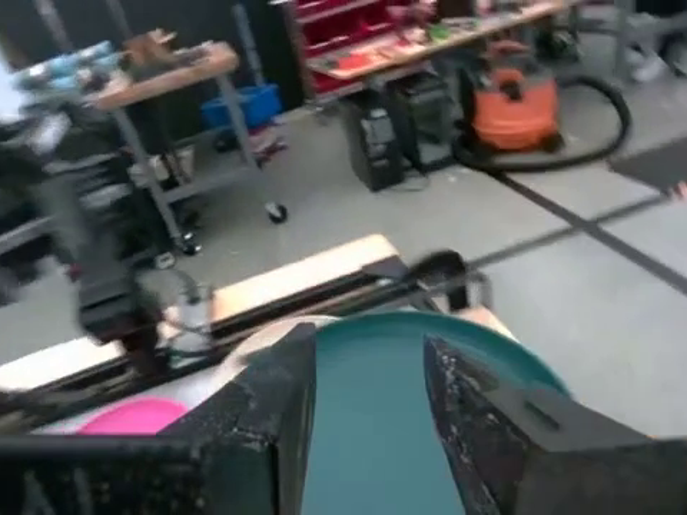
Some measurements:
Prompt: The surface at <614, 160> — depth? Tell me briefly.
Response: It's 2.40m away.

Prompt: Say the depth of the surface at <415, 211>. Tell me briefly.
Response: Its depth is about 2.45m.

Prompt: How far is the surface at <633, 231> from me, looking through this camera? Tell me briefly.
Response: About 1.91m from the camera.

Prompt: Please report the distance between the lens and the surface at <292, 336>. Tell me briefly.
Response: Somewhere near 0.10m.

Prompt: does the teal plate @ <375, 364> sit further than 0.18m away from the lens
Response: yes

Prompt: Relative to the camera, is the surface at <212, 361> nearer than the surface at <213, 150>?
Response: yes

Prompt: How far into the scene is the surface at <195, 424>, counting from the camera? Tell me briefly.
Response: Looks like 0.06m.

